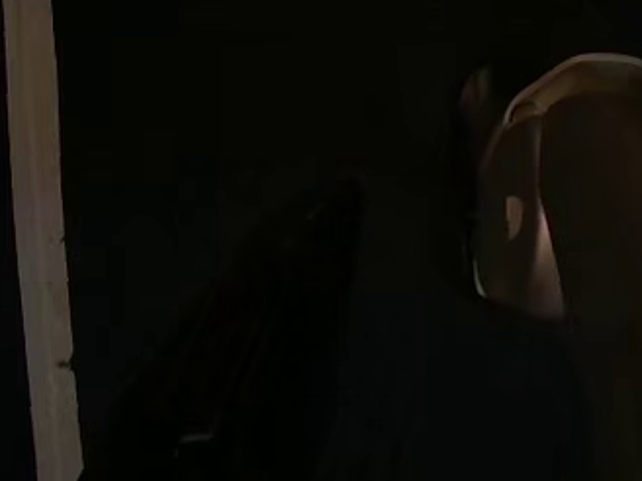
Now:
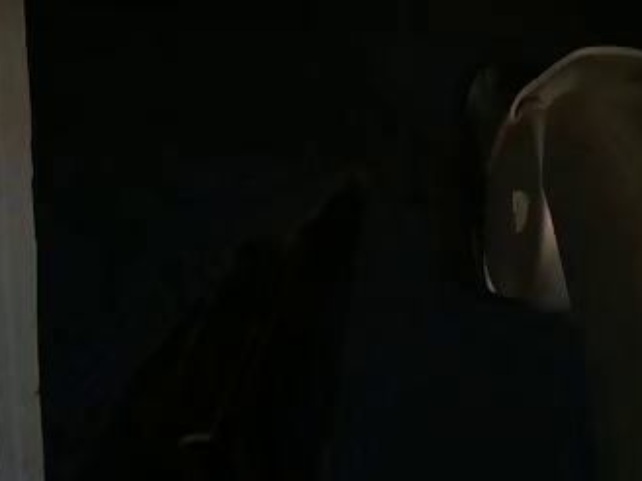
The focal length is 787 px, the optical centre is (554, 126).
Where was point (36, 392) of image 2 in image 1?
[62, 291]
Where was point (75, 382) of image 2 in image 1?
[100, 282]
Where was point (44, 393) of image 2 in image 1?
[70, 293]
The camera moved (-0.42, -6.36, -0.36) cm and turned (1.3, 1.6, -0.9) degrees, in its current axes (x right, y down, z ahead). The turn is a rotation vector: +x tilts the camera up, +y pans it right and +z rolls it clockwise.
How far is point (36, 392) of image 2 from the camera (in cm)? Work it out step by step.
Match in image 1: (62, 291)
Lens distortion: too large to triangulate
Estimated depth ~ 55.9 cm
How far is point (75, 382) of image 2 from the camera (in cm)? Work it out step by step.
Match in image 1: (100, 282)
Lens distortion: too large to triangulate
Estimated depth ~ 56.5 cm
